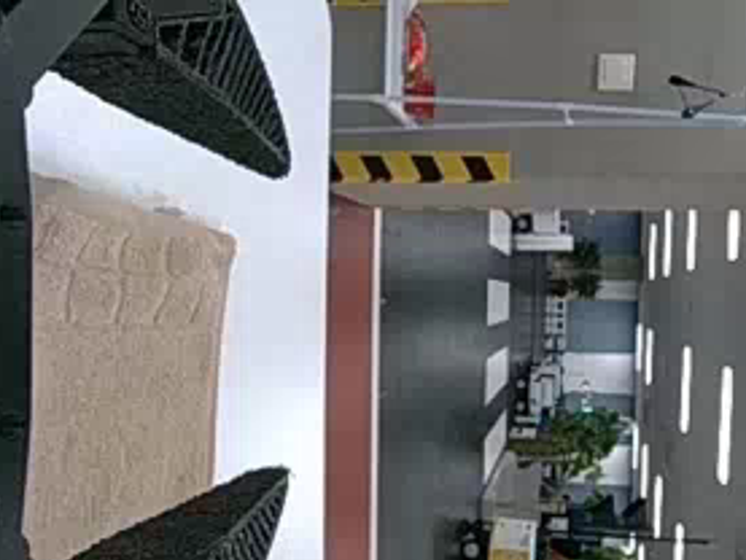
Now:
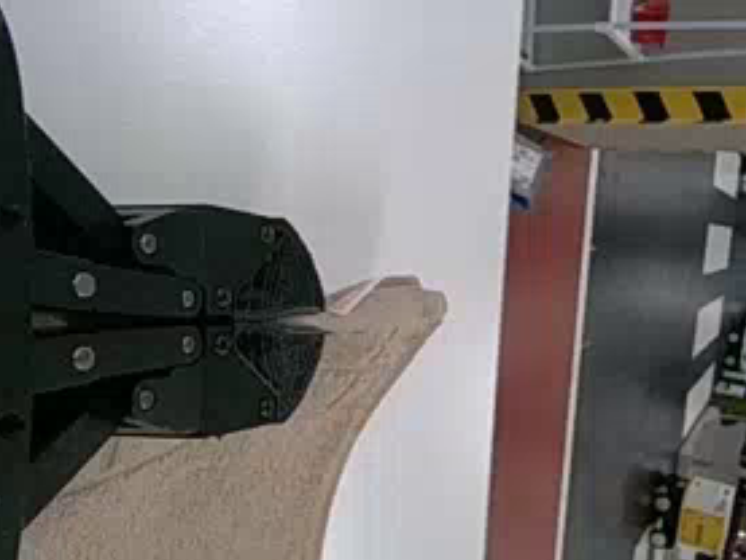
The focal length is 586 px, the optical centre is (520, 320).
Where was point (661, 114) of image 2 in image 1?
[435, 175]
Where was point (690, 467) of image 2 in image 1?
[494, 510]
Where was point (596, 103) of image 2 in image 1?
[377, 164]
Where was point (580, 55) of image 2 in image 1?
[358, 121]
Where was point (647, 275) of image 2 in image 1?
[436, 328]
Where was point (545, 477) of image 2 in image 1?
[353, 534]
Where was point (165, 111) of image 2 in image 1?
[121, 127]
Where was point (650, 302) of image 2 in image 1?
[441, 353]
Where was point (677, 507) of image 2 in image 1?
[485, 551]
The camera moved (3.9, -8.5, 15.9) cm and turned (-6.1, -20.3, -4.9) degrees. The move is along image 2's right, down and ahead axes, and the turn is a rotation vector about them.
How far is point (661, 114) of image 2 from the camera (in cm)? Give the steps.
In image 1: (435, 175)
Lens distortion: small
With the camera's turn undone = (435, 175) rotated by (6.1, 20.3, 4.9) degrees = (662, 105)
Disparity in y = 105 - 114 = -9 px, too small to triangulate
Depth ≈ 185.3 cm
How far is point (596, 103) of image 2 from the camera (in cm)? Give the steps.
In image 1: (377, 164)
Lens distortion: small
With the camera's turn undone = (377, 164) rotated by (6.1, 20.3, 4.9) degrees = (603, 95)
Disparity in y = 95 - 103 = -8 px, too small to triangulate
Depth ≈ 192.7 cm
